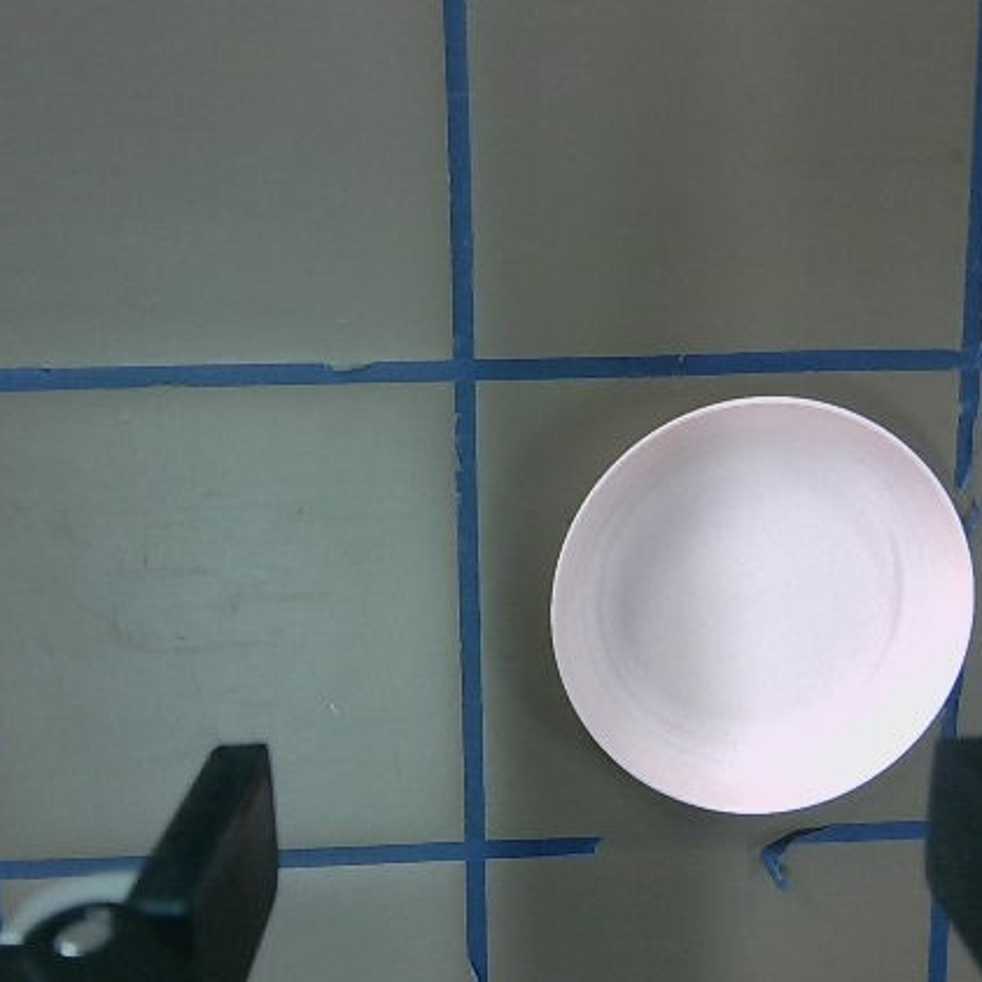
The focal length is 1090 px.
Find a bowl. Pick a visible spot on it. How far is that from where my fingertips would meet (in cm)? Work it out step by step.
Where the fingertips would meet: pixel (598, 767), depth ≈ 15.9 cm
Bowl: pixel (763, 581), depth ≈ 52.2 cm
Forward = object depth - fingertip depth = 52.2 - 15.9 = 36.3 cm
Right of the fingertips ≈ 10.5 cm
Down from the fingertips ≈ 0.0 cm
Total distance = √(forward² + right² + down²) = √(36.3² + 10.5² + 0.0²) = 37.8 cm
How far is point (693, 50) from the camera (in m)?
0.484
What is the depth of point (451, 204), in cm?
48.9
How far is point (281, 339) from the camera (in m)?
0.495
